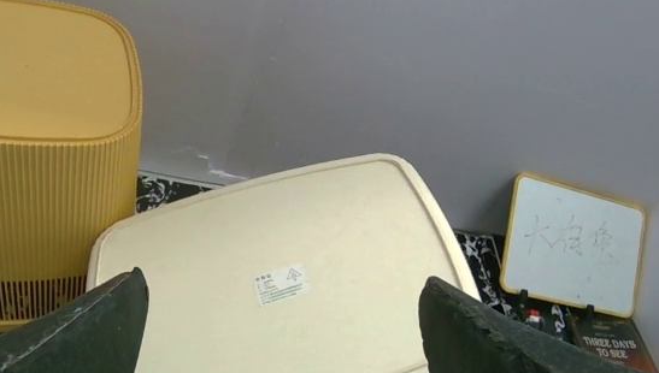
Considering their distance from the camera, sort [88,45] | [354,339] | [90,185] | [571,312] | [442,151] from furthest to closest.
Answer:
[571,312]
[442,151]
[88,45]
[90,185]
[354,339]

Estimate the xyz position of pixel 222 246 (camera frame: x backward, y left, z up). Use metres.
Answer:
(-0.467, 0.098, -0.054)

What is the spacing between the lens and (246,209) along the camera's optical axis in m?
0.492

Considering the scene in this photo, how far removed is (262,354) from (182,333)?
0.069 metres

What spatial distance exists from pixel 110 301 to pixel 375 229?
379 millimetres

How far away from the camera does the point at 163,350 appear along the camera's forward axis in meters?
0.406

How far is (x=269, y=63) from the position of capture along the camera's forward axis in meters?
0.722

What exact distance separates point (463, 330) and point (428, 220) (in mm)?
381

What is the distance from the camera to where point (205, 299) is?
17.09 inches

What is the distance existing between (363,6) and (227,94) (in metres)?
0.225

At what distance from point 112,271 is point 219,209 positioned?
11.4 centimetres

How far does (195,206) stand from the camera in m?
0.498

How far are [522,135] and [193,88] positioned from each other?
527 millimetres

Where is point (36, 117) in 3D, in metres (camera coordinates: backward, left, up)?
(-0.414, 0.242, 0.058)

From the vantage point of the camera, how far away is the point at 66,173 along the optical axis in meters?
0.432

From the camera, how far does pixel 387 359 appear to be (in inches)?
16.06

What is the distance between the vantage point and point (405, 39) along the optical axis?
72.3cm

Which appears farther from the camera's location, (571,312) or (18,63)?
(571,312)

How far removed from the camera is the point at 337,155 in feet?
2.833

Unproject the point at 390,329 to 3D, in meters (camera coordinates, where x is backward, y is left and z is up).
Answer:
(-0.423, -0.049, -0.116)

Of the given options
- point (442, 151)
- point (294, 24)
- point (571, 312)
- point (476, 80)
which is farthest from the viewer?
point (571, 312)

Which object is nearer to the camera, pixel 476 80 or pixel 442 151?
pixel 476 80

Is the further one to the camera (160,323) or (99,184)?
(99,184)
